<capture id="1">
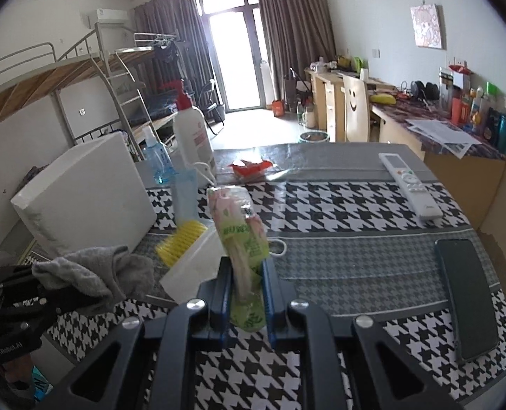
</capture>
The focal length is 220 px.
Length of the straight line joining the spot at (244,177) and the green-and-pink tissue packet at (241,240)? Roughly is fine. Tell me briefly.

approx 26 centimetres

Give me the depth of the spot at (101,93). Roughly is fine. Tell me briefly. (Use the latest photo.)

Somewhere near 228 centimetres.

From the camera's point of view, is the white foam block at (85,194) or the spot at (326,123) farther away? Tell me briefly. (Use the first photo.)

The spot at (326,123) is further.

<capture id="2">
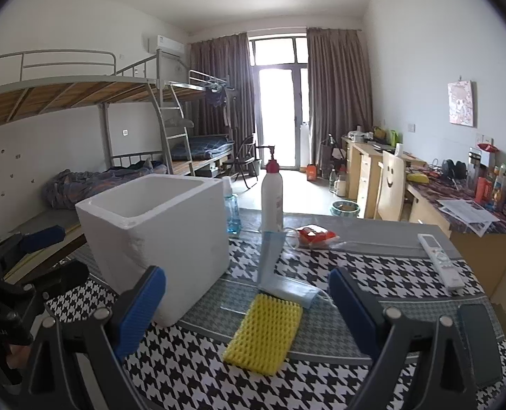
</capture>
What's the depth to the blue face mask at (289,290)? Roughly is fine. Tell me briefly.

Estimated at 30 centimetres.

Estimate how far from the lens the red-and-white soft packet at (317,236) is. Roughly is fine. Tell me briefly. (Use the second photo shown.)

Looks like 41 centimetres.

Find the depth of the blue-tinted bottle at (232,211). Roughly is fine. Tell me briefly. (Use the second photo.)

Roughly 48 centimetres.

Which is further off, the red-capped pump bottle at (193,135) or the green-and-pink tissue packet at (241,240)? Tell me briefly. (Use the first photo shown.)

the red-capped pump bottle

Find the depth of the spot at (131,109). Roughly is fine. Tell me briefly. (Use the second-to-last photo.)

Its depth is about 295 centimetres.

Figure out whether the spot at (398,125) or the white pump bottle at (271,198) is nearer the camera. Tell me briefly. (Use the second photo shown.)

The closer one is the white pump bottle at (271,198).

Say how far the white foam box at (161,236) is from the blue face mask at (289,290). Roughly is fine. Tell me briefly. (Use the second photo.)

That's roughly 19 centimetres.

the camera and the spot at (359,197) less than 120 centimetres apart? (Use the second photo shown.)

No

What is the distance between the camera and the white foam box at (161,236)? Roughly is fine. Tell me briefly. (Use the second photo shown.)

Close to 22 centimetres.

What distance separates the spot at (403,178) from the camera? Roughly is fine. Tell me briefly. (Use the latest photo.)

84 centimetres, roughly.

